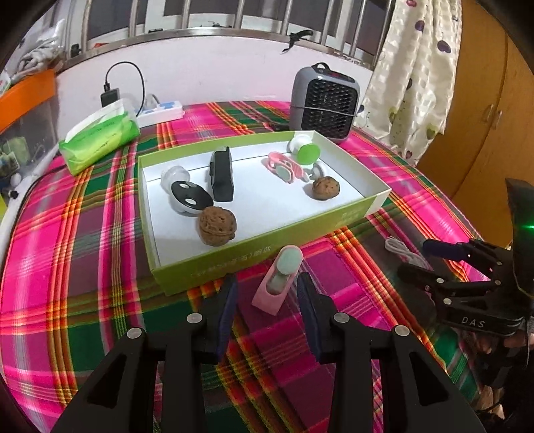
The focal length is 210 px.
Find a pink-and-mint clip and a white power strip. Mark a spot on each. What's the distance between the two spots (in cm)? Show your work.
Pink-and-mint clip: pixel (271, 293), depth ≈ 13.2 cm
White power strip: pixel (166, 112), depth ≈ 32.7 cm
Difference in the image plane ≈ 34.0 cm
Depth difference = 32.7 - 13.2 = 19.5 cm
Total distance = √(difference in the image plane² + depth difference²) = √(34.0² + 19.5²) = 39.2 cm
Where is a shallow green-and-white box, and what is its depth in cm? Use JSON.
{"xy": [277, 214], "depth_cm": 19.4}
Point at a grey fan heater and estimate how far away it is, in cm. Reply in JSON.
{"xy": [325, 97], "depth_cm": 26.8}
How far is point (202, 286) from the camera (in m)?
0.136
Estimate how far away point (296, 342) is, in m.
0.119
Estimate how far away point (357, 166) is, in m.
0.232
